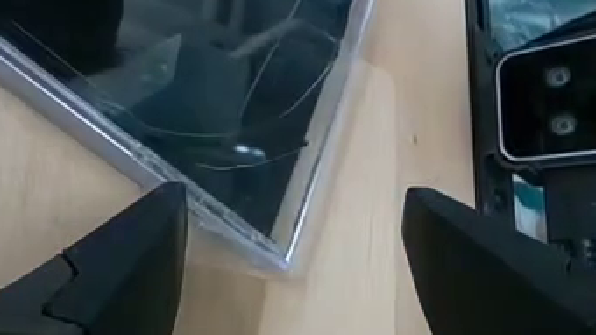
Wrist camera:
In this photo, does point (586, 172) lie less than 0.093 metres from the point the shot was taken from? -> no
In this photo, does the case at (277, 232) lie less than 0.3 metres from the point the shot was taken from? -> yes
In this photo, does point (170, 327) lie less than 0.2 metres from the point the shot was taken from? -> yes
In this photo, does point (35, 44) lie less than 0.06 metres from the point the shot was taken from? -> no
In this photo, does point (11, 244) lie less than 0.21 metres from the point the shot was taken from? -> yes
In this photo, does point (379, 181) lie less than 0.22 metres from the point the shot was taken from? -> yes
